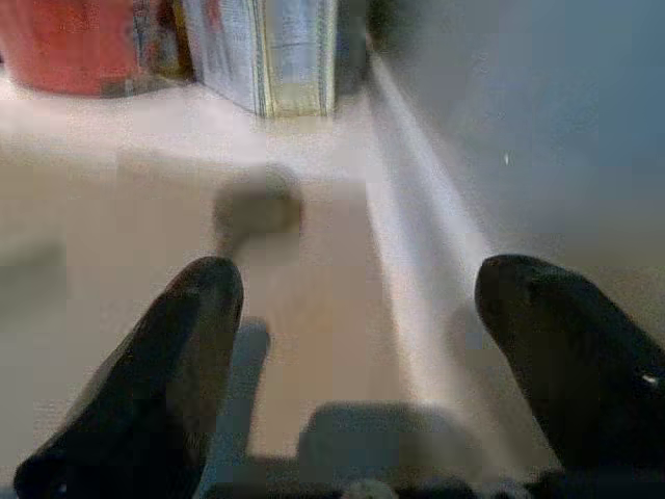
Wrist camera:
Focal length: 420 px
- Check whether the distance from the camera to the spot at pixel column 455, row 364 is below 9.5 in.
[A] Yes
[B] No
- A
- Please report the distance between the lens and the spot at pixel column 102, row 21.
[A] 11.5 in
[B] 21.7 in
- A
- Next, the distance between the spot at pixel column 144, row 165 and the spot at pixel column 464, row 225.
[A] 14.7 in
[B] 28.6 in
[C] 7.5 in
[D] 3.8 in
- C
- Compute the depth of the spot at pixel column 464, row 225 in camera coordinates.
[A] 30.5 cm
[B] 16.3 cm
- B
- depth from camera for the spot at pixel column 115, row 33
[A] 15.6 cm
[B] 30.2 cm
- B
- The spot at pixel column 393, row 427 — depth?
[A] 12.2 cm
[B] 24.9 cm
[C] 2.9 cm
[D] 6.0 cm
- A
